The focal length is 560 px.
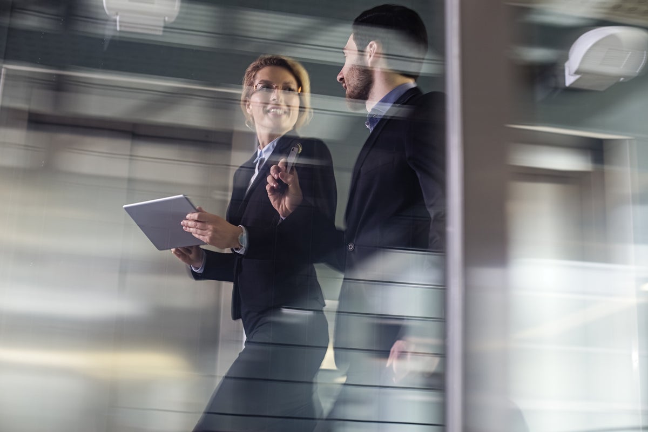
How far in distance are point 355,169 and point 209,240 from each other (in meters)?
0.34

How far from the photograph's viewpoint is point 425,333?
3.78 feet

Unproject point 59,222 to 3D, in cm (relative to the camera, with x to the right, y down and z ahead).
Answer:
(-49, 1, 104)

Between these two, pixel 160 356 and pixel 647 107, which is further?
pixel 647 107

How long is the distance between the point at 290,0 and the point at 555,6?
60 centimetres

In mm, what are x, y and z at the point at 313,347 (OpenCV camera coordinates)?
(-21, 262, 1125)

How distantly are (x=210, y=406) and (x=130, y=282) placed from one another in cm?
28

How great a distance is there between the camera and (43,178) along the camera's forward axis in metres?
1.05

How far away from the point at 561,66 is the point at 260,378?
950mm

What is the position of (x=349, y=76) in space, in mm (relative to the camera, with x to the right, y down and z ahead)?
(56, -304, 1229)

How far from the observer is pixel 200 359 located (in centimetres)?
106

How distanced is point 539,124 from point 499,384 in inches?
21.9

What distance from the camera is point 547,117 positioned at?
1.24 meters

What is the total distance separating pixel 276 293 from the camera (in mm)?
1145

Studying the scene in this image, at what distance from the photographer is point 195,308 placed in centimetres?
107

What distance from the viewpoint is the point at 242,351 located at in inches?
42.9

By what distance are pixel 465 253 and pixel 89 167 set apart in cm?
74

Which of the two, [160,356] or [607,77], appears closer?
[160,356]

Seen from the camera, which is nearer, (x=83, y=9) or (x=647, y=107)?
(x=83, y=9)

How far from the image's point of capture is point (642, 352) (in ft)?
4.02

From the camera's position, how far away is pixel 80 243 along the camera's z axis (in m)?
1.04
